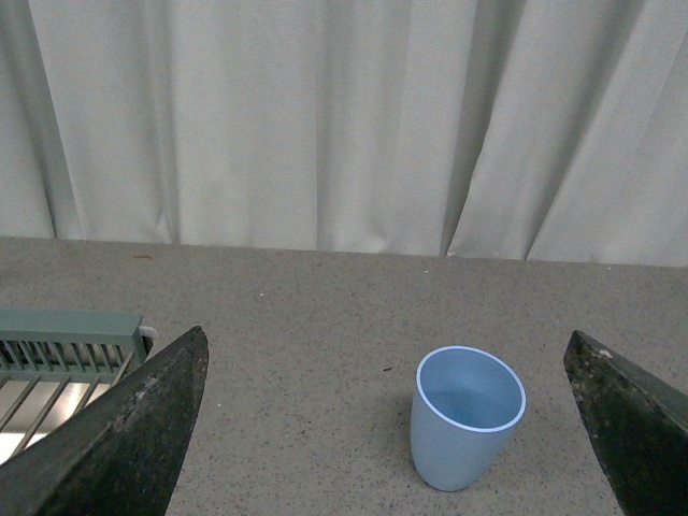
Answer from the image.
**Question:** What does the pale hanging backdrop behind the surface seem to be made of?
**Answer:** It seems to be made of fabric, like a curtain.

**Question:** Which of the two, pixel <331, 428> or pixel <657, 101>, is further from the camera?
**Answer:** Pixel <657, 101>.

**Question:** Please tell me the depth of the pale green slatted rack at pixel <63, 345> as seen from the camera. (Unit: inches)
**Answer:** 18.0 in.

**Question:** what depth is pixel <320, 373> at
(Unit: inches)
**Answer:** 17.7 in.

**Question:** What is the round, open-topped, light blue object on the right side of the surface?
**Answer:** a plastic cup

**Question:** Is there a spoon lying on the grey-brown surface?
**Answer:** No, there is no spoon on the surface.

